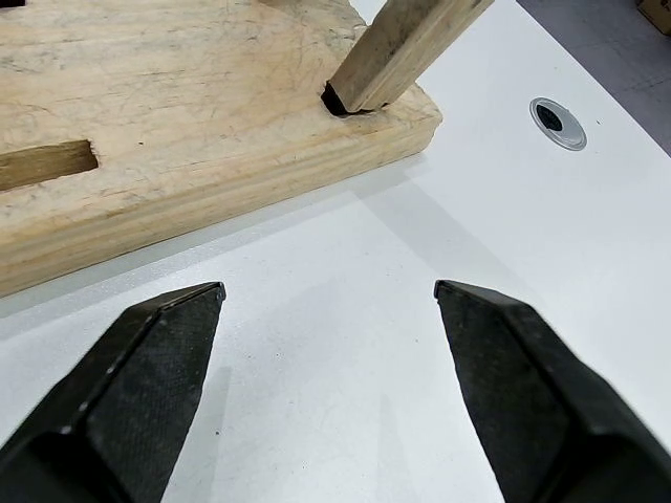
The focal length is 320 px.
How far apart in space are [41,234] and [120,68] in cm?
7.4

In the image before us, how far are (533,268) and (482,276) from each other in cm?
3.9

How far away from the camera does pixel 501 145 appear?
22.9cm

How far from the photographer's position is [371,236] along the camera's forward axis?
6.34 inches

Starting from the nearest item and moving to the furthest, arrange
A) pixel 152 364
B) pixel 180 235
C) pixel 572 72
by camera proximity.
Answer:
pixel 152 364 < pixel 180 235 < pixel 572 72

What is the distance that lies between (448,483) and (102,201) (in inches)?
6.21

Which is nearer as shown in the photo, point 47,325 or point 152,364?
point 152,364

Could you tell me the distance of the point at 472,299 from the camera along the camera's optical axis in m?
0.080

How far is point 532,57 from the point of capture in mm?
301

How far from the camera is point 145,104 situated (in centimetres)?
12.0

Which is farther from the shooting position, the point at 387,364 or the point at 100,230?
the point at 387,364

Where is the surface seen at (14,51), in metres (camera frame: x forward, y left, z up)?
(0.113, 0.118, 0.081)

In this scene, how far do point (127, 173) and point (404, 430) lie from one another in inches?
5.42

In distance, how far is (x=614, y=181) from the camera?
9.99 inches

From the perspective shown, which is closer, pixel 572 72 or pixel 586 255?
pixel 586 255

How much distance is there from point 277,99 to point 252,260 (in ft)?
0.240

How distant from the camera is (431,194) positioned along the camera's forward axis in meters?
0.187

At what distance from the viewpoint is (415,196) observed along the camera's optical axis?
18.3 centimetres

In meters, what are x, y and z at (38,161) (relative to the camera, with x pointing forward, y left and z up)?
(0.104, 0.097, 0.036)

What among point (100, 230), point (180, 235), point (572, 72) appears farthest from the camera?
point (572, 72)

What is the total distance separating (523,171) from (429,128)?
0.309ft

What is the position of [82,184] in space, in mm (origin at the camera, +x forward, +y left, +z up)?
(101, 80, 28)

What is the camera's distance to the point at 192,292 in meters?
0.082
